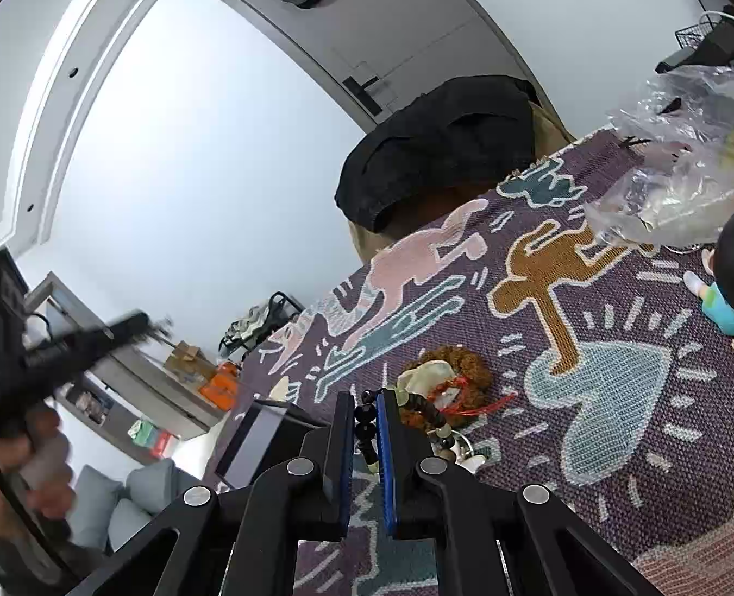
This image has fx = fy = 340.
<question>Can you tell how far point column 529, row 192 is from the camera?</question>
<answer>15.1 in</answer>
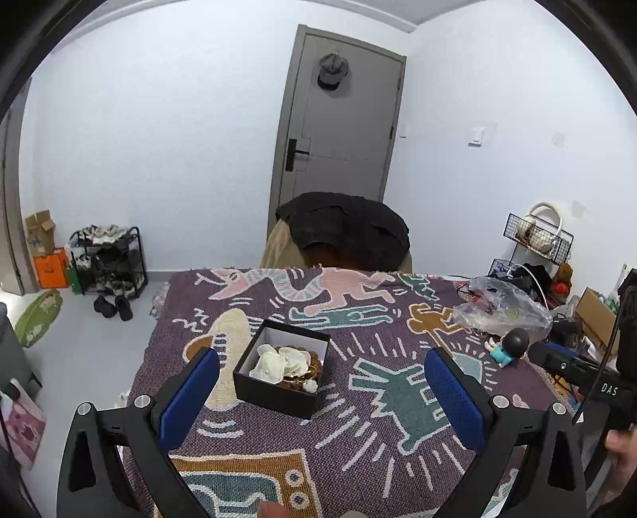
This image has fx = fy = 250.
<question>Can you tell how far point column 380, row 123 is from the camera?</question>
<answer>61.6 in</answer>
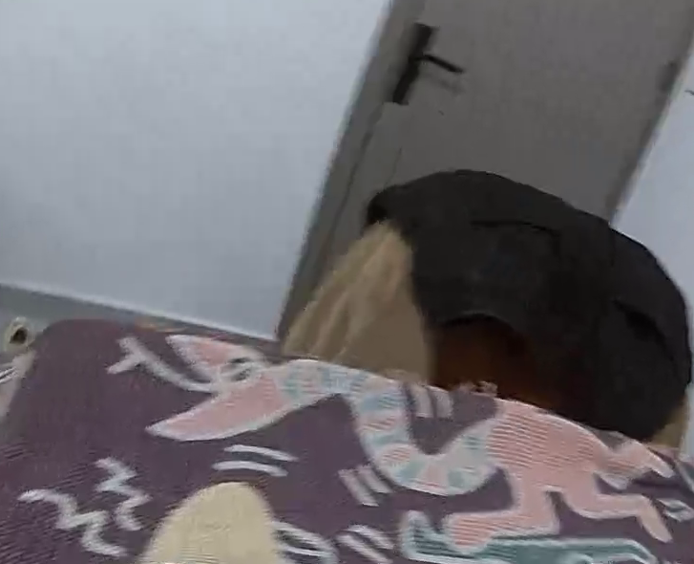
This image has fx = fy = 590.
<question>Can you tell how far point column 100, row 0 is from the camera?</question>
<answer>53.1 in</answer>
